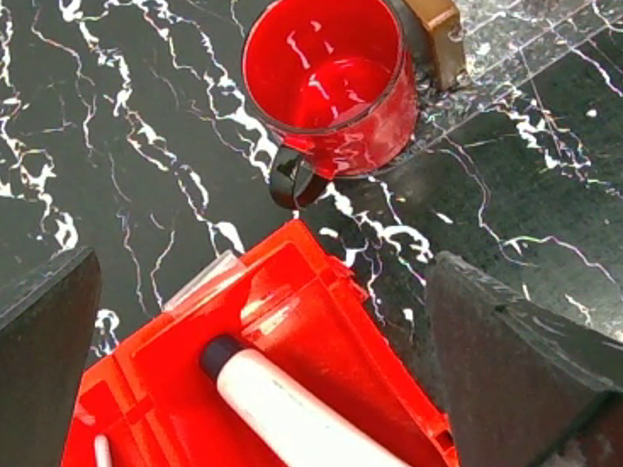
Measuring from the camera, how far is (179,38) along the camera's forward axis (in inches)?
18.50

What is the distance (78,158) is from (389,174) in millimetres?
226

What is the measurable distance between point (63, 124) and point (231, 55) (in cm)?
13.9

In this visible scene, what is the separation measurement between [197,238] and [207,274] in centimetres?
10.2

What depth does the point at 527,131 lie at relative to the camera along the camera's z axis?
0.39 metres

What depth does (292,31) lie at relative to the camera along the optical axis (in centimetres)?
37.1

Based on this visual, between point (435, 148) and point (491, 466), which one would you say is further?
point (435, 148)

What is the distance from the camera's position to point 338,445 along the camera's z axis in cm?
33.5

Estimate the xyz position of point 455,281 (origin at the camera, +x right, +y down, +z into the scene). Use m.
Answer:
(0.027, 0.009, 0.130)

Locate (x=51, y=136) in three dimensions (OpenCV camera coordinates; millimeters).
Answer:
(-195, -72, 481)

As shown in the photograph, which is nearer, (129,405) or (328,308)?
(129,405)

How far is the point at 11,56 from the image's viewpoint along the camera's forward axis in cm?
51.0

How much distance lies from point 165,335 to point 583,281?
0.22 metres

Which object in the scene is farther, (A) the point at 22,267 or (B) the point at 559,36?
(A) the point at 22,267

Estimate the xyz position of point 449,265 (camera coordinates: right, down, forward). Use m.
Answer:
(0.028, 0.006, 0.138)

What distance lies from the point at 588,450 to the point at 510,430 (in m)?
0.02

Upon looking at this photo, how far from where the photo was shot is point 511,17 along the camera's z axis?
0.38 m

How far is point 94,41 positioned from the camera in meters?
0.49

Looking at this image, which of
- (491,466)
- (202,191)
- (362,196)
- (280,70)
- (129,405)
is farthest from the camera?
(202,191)

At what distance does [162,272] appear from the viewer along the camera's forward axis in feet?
1.42

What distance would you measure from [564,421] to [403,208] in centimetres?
32.0

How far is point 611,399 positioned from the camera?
0.07 m

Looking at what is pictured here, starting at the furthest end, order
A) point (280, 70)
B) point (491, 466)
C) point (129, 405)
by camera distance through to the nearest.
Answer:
point (280, 70), point (129, 405), point (491, 466)
